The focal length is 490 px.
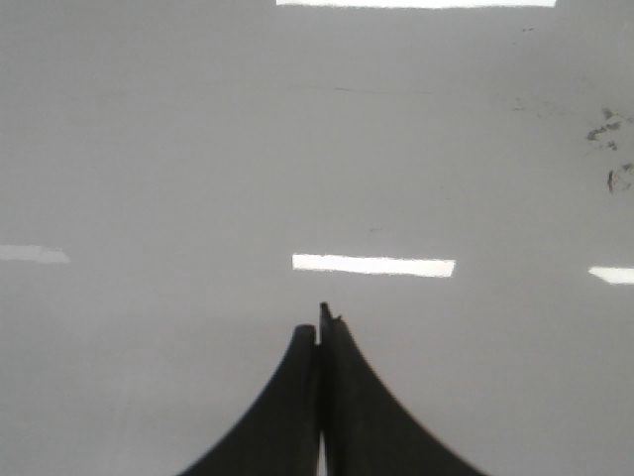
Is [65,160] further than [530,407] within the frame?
Yes

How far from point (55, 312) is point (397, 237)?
0.232m

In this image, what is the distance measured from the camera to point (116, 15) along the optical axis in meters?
0.355

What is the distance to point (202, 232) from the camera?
0.331m

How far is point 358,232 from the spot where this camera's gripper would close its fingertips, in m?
0.214

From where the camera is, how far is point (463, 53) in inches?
13.49

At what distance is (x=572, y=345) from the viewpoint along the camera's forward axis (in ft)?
1.023

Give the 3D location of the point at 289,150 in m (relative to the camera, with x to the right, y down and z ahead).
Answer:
(-0.017, -0.053, 0.337)

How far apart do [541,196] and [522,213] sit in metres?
0.017

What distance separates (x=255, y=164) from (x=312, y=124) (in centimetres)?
4.9

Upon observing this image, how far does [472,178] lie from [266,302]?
0.161 meters

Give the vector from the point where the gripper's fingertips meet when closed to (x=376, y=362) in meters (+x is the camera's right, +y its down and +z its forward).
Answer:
(0.037, 0.055, 0.197)

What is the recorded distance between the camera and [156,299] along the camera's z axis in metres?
0.325

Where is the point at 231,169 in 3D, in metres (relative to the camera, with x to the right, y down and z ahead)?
(-0.057, -0.040, 0.337)

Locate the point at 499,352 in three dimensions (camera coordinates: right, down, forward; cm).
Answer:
(11.8, 8.0, 31.2)

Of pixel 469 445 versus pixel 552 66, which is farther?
pixel 552 66

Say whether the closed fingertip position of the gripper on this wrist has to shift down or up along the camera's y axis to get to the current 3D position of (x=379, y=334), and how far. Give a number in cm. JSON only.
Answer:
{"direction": "down", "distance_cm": 3.8}

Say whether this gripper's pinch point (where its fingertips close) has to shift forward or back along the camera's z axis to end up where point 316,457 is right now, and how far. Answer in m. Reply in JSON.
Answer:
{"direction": "back", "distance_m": 0.053}

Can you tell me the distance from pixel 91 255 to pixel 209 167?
0.324 ft

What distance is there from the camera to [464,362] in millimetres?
312

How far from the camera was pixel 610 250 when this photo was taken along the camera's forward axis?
320 millimetres

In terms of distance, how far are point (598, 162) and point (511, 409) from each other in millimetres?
172

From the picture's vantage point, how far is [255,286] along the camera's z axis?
0.324m

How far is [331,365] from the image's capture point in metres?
0.092
